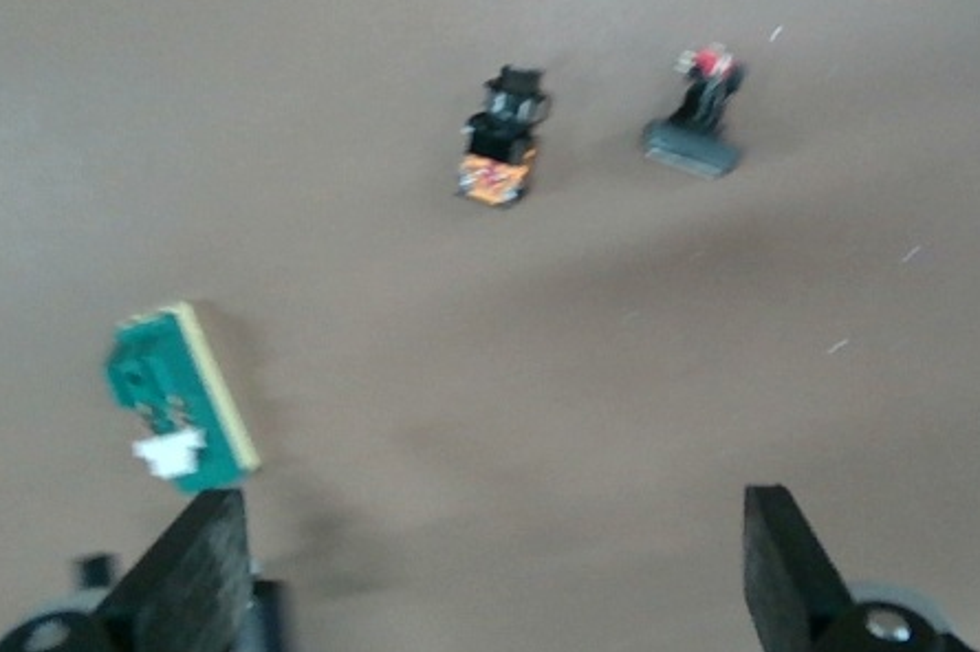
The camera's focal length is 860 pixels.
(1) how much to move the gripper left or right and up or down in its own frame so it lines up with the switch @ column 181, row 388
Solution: Left: 21.3 centimetres / down: 9.5 centimetres.
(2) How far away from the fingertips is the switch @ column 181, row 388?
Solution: 42.1 centimetres.
